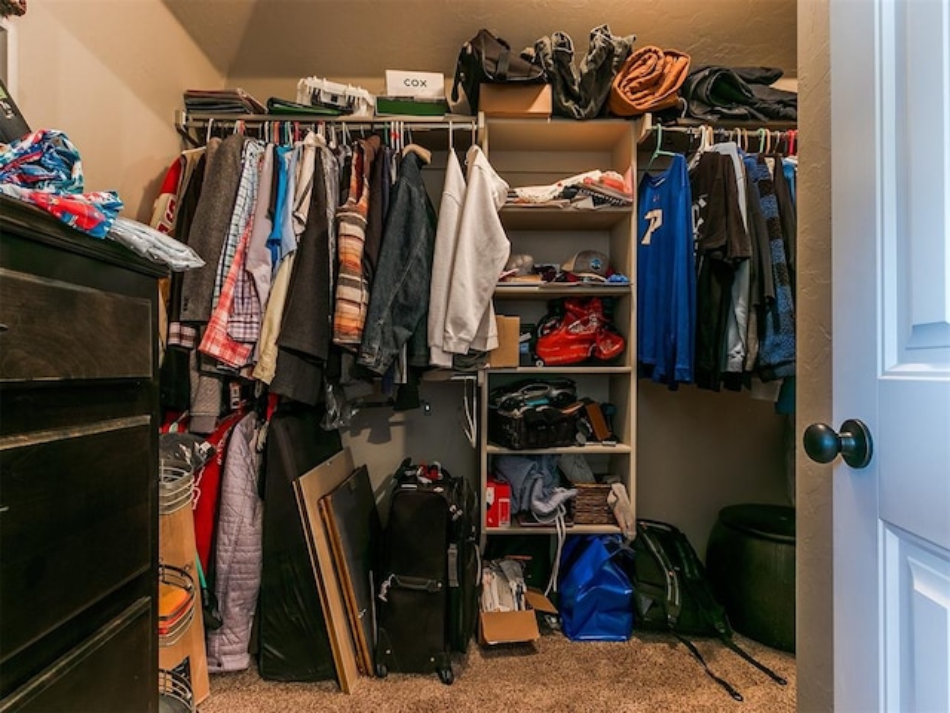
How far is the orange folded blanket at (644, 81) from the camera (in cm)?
177.2
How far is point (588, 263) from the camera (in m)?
1.935
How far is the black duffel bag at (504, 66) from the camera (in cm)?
171.9
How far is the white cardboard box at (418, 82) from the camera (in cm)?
182.6
